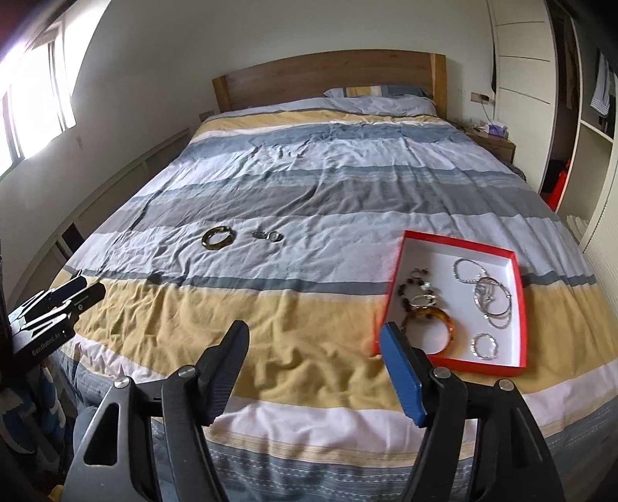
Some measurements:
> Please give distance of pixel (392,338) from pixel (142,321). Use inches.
17.0 inches
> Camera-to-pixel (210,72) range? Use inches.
55.1 inches
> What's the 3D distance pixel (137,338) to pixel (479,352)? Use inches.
21.2 inches
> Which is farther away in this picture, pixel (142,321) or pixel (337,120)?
Pixel (337,120)
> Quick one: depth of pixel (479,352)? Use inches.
9.6 inches
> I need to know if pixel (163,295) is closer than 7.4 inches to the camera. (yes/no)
No
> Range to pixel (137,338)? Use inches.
12.6 inches
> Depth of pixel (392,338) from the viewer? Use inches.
3.9 inches
